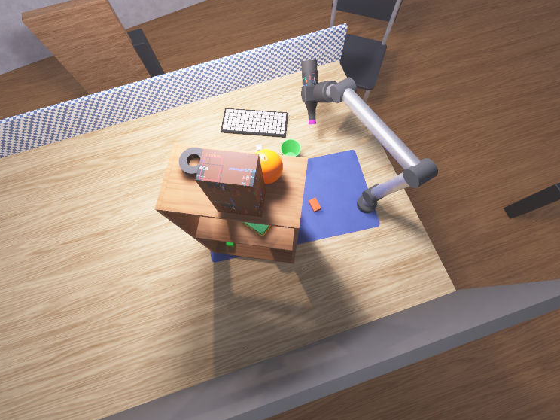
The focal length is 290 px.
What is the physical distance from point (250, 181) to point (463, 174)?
225.0cm

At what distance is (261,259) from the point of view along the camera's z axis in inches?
45.31

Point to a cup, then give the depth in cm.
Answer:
[290, 147], 127.1 cm

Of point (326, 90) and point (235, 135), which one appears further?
point (235, 135)

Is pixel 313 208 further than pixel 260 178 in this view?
Yes

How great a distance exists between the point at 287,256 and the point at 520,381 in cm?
176.5

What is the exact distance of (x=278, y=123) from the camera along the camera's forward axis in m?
1.334

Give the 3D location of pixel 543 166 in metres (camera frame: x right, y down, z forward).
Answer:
(1.978, -0.325, 2.209)

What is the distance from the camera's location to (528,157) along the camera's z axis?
7.334 ft

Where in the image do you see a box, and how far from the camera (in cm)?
(232, 181), 48.1 cm

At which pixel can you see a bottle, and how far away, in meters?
(308, 80), 1.100 meters

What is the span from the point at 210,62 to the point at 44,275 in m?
1.099

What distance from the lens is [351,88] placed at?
919 millimetres

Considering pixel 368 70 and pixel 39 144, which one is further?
pixel 368 70

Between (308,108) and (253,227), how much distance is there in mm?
564

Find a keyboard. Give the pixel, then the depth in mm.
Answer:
[254, 123], 1336 mm

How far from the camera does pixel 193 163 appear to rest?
2.243 feet

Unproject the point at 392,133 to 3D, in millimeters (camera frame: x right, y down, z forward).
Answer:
(320, -217, 831)

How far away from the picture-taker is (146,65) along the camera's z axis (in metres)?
2.014

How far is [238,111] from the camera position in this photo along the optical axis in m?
1.358

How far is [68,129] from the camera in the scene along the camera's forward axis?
1.305 metres
